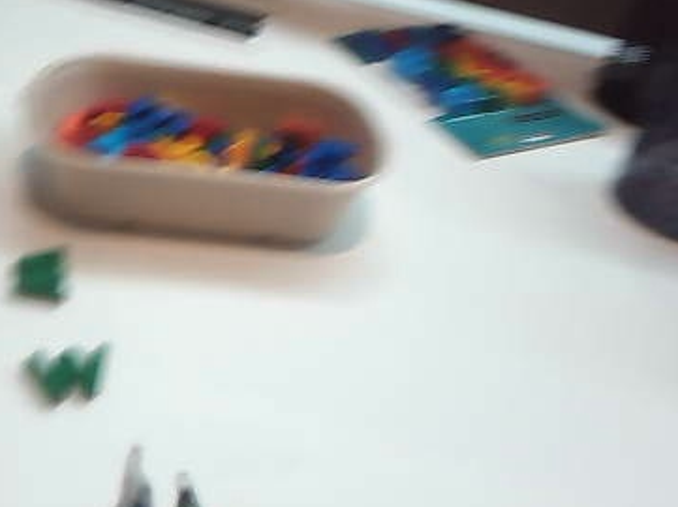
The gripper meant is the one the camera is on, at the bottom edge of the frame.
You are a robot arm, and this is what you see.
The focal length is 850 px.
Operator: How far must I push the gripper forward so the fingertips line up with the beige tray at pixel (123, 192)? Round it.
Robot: Looks like 28 centimeters.
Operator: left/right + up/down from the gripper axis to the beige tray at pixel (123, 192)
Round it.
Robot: It's 5 centimeters left and 14 centimeters down in the gripper's frame.
